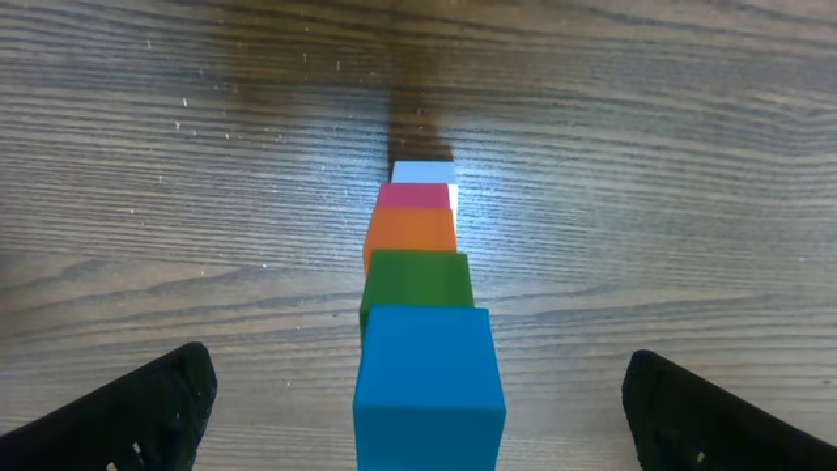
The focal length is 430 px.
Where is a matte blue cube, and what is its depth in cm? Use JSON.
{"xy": [440, 416], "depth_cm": 8.1}
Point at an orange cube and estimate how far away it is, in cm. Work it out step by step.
Position in the image: (406, 228)
Edges: (366, 239), (455, 239)
Apparent size = 455 - 366 = 89 px
Actual size ≈ 2.5 cm
Depth = focal length × actual size / apparent size = 430 × 2.5 / 89 = 12.1 cm
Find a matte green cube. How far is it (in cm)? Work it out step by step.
Position in the image: (416, 279)
Edges: (363, 295), (469, 278)
Apparent size = √((469 - 363)² + (295 - 278)²) = 107 px
Actual size ≈ 2.7 cm
Depth = focal length × actual size / apparent size = 430 × 2.7 / 107 = 10.9 cm
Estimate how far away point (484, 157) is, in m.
0.183
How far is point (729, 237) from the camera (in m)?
0.200
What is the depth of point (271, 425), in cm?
27.1
